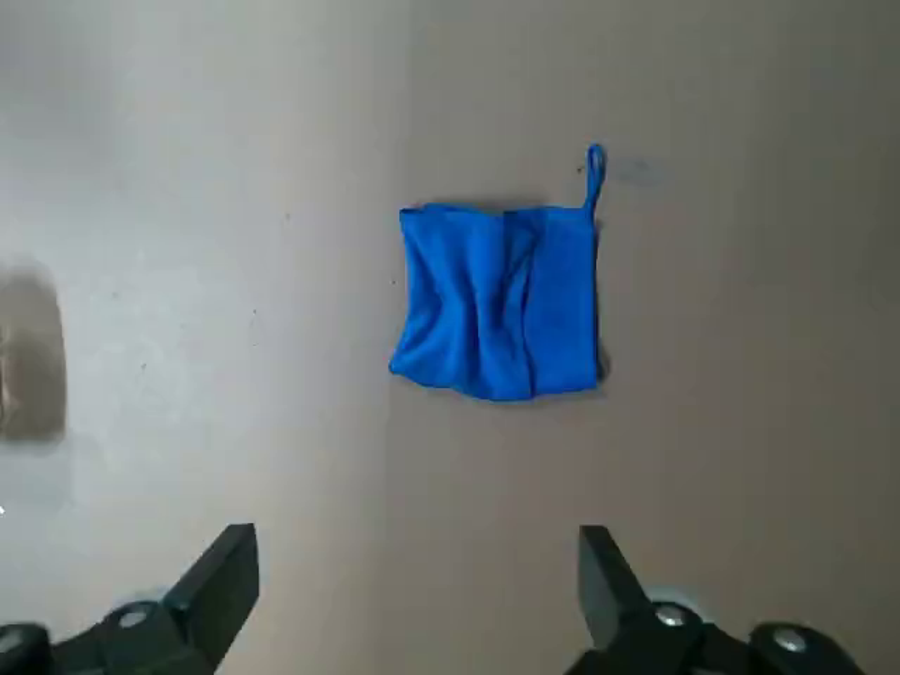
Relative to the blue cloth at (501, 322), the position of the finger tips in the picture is lower.
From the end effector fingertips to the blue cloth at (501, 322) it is 11 in.
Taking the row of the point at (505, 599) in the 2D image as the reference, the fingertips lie above it.
